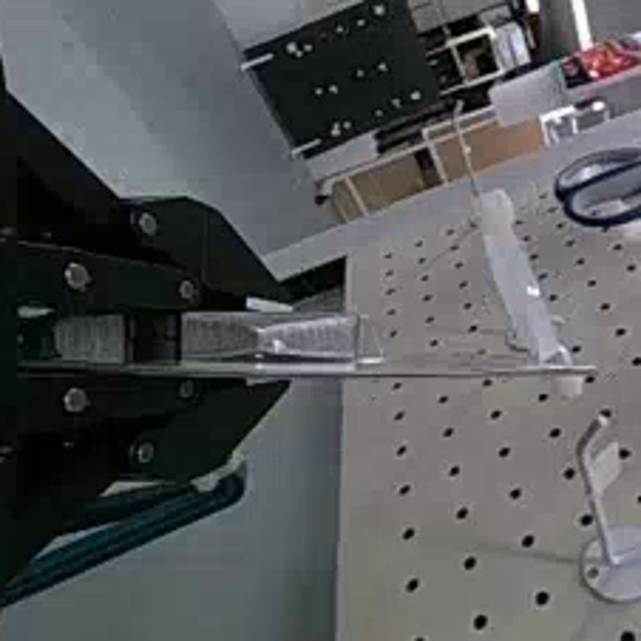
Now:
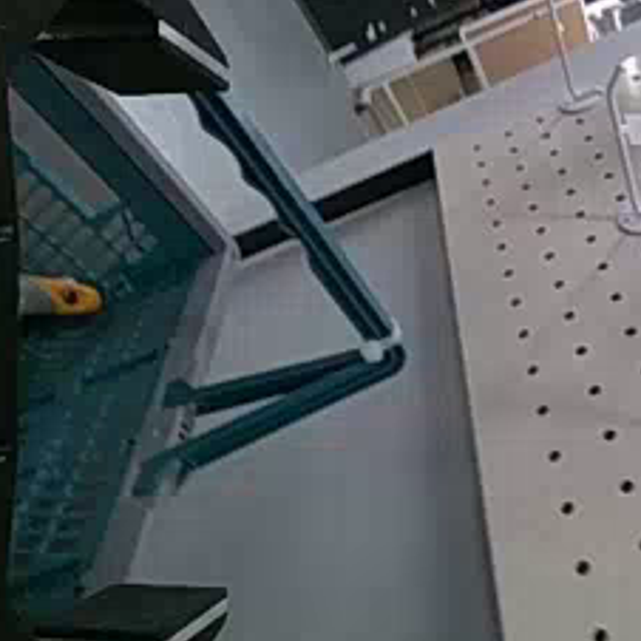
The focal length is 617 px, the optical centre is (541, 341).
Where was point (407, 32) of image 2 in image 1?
[371, 130]
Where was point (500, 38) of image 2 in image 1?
[461, 138]
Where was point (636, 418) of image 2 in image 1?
[499, 545]
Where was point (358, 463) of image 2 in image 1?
[224, 586]
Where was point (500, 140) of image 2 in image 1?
[411, 249]
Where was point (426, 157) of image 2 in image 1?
[341, 262]
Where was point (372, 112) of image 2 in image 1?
[333, 201]
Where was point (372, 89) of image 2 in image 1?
[334, 181]
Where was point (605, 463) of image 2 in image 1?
[462, 595]
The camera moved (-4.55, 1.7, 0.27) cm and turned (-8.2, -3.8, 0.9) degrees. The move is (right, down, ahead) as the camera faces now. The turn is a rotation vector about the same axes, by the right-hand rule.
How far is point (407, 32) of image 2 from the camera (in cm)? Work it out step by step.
In image 1: (371, 130)
Lens distortion: small
With the camera's turn undone = (371, 130) rotated by (8.2, 3.8, -0.9) degrees = (401, 33)
Shift in x = 401 − 407 = -6 px, too small to triangulate
Depth by eye ≈ 453.8 cm
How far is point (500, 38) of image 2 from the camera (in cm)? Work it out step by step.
In image 1: (461, 138)
Lens distortion: small
With the camera's turn undone = (461, 138) rotated by (8.2, 3.8, -0.9) degrees = (495, 37)
Shift in x = 495 − 500 = -5 px, too small to triangulate
Depth by eye ≈ 468.5 cm
